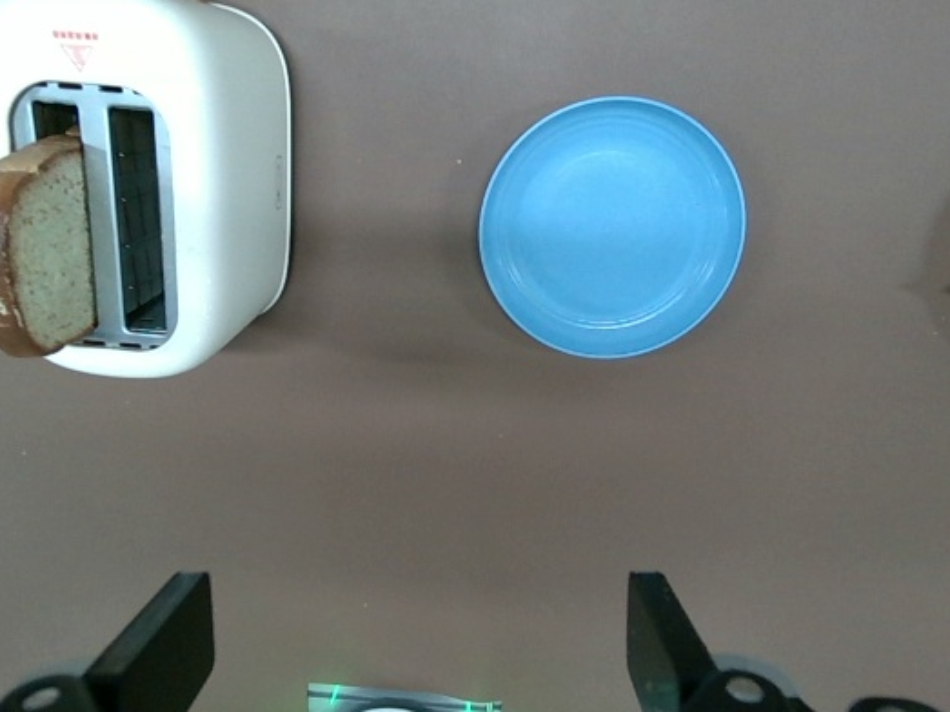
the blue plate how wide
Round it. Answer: Somewhere near 20 centimeters.
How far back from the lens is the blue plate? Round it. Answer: 54 centimeters.
